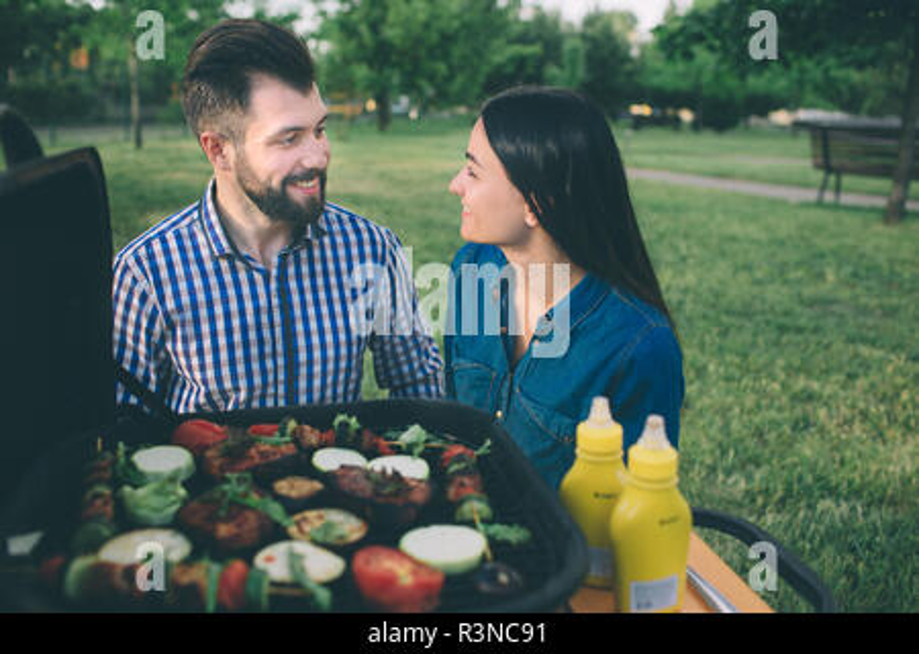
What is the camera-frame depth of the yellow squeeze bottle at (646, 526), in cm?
131.1
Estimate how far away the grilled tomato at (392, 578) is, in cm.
114.6
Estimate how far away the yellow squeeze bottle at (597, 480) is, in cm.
138.8
